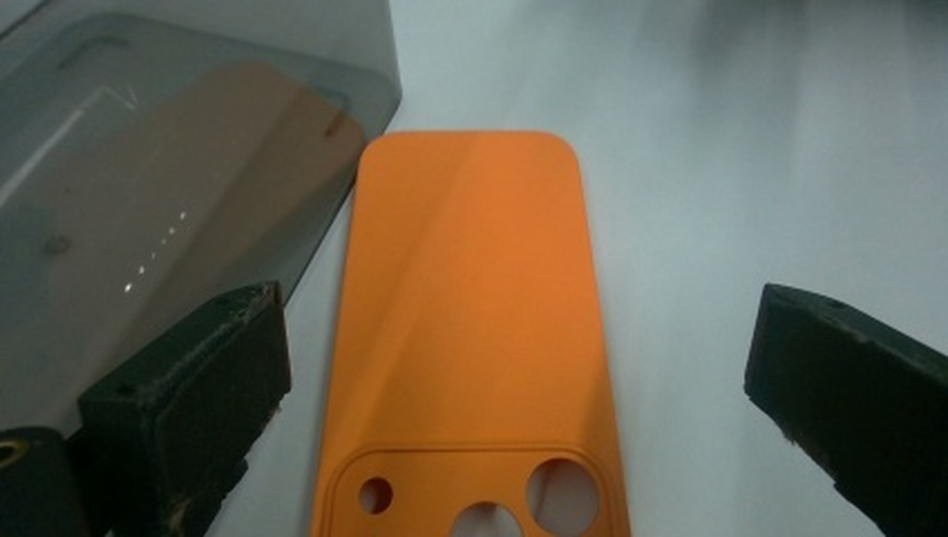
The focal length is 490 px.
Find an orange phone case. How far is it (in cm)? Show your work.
Position in the image: (472, 390)
Opposite edges: (336, 334), (602, 334)
Span in pixels = 602 - 336 = 266 px
Real span ≈ 7.4 cm
Distance = focal length · real span / span in pixels = 490 · 7.4 / 266 = 13.6 cm
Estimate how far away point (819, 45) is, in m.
0.210
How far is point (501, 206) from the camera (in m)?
0.157
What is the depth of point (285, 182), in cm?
17.4
